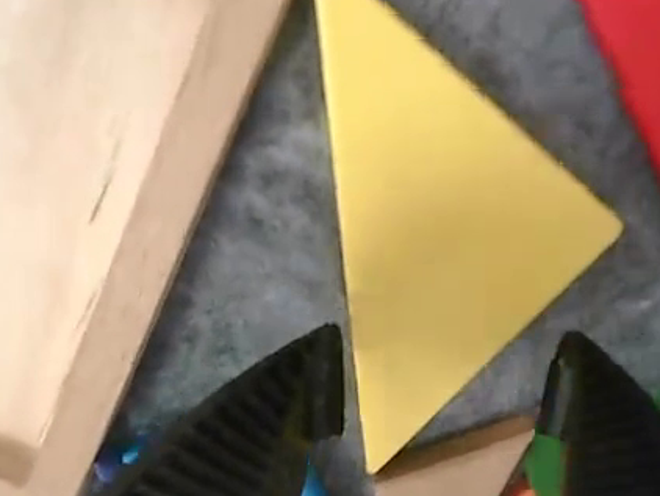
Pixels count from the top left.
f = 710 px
Query: What's the distance from my viewpoint to point (222, 188)?
a. 0.13 m b. 0.03 m c. 0.06 m
Result: a
Query: Camera-to-point (122, 398) range?
a. 0.14 m b. 0.22 m
Result: a
Query: Could you work out the distance between point (222, 188) and point (122, 398)?
a. 0.07 m b. 0.05 m
Result: b
Query: Depth estimate for point (86, 352), please.
a. 0.13 m b. 0.25 m
Result: a
Query: Using depth, how far is point (449, 315) from point (114, 127)?
a. 0.13 m b. 0.03 m c. 0.07 m
Result: c
Query: I want to know how far point (496, 269) is from point (86, 352).
a. 0.03 m b. 0.07 m c. 0.05 m d. 0.02 m
Result: b
